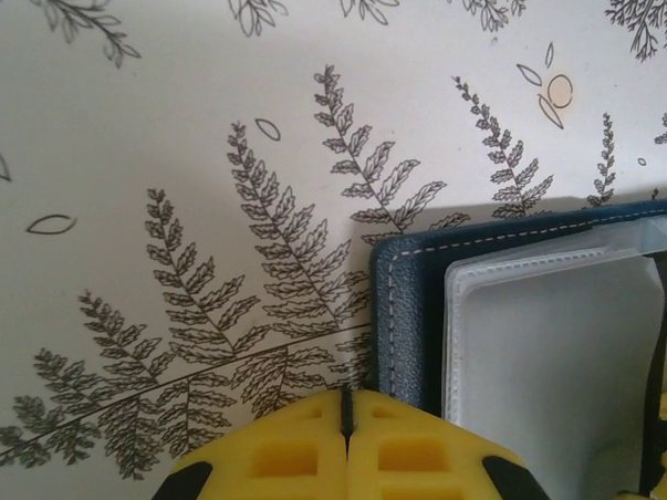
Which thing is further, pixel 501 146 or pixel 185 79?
pixel 501 146

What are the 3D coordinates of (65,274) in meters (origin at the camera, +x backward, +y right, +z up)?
(-0.072, -0.045, -0.004)

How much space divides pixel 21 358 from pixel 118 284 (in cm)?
2.0

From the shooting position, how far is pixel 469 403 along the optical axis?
0.09 m

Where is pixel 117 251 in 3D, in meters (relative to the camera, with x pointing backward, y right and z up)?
(-0.074, -0.037, 0.000)

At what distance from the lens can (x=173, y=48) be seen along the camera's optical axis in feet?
0.23

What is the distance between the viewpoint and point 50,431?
7.5 cm

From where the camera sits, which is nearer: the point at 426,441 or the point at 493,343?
the point at 426,441

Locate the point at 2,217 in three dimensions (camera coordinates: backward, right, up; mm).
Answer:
(-67, -52, 5)

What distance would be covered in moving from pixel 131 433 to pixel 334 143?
2.62 inches

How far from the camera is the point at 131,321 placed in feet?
0.25

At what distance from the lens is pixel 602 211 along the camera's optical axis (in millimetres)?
103

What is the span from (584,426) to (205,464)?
90 mm

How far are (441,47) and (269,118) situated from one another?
38 mm

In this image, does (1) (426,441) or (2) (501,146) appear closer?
(1) (426,441)

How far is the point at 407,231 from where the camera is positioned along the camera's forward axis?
0.09m

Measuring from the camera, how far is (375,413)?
0.259 feet

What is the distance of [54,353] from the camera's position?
0.240 ft

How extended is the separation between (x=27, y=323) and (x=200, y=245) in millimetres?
31

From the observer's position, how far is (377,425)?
72 mm

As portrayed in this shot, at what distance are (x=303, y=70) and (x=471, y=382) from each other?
0.07m
